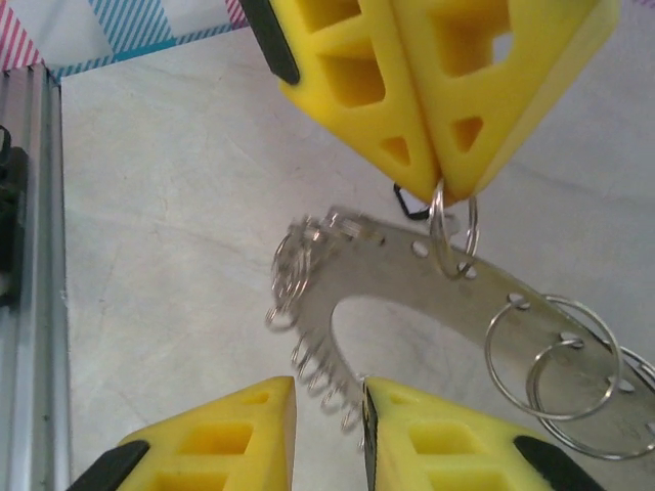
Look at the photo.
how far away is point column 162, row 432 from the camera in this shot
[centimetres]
6.6
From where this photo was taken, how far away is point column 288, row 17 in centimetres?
6.4
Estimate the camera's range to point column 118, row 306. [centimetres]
28.0
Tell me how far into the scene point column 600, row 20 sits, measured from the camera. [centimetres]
5.0
